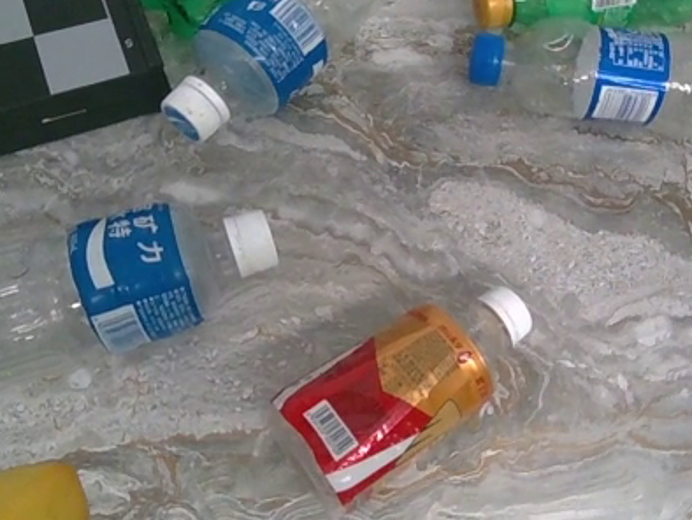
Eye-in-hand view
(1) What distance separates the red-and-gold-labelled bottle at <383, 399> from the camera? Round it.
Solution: It's 30 cm away.
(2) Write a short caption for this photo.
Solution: Plastic drink bottles lie scattered on a marble-patterned surface.
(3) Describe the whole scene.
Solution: Several plastic bottles lie on their sides on a grey and brown marble-patterned surface, some with blue labels and one with a red and gold label. Part of a black and grey checkered object is in the top left corner, with green plastic along the top edge. Part of a yellow object shows in the bottom left corner.
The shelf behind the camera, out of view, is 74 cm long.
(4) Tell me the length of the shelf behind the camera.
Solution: The shelf behind the camera is 74 cm long.
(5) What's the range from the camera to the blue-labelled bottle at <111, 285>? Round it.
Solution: It's roughly 31 cm from the lens.
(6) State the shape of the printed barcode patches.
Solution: Rectangular
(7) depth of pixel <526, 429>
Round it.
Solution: 36 cm, roughly.
